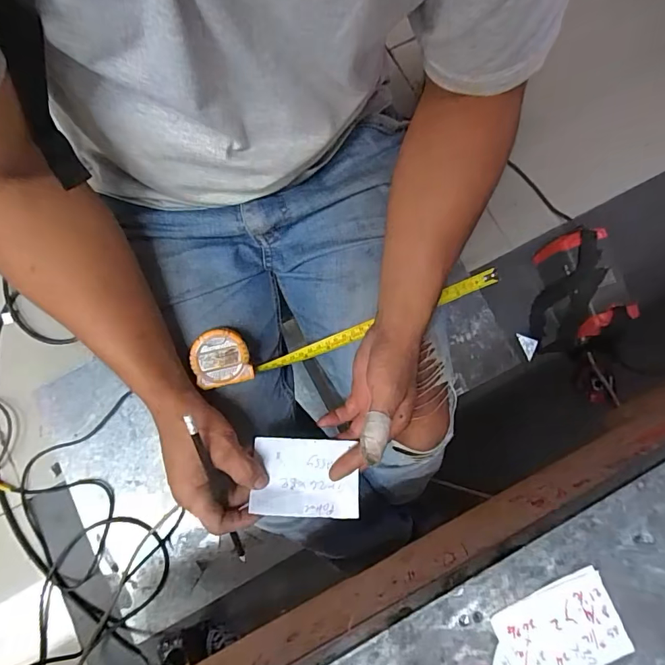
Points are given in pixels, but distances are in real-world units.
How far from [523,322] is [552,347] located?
8.0 cm

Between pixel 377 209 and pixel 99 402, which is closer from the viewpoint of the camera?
pixel 377 209

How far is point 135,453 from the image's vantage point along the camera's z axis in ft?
3.08

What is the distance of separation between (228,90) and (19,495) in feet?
3.26

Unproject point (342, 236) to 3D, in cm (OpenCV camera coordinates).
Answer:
(1.0, -10.1, 46.1)

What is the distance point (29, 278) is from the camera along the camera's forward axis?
1.136 feet

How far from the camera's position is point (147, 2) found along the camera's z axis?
23.9 cm

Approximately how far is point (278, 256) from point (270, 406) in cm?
16.6

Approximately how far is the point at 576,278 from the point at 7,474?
1.26m

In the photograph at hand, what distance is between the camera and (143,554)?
873 mm

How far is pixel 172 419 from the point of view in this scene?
0.40 metres

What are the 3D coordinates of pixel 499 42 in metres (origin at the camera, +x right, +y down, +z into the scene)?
(0.124, -0.215, 0.326)

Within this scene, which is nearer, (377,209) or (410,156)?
(410,156)

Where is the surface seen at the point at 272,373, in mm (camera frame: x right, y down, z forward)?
(-69, 48, 504)

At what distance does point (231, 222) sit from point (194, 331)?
118mm

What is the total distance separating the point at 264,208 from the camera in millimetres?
434

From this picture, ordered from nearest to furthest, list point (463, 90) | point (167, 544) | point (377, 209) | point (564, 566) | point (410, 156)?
point (564, 566) < point (463, 90) < point (410, 156) < point (377, 209) < point (167, 544)

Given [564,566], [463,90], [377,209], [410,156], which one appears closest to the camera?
[564,566]

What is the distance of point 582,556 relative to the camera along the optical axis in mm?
285

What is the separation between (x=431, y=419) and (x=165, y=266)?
1.078 feet

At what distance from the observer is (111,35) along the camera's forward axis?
258 mm

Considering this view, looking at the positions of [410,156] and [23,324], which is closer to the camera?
[410,156]

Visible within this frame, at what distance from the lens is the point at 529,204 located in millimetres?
1016
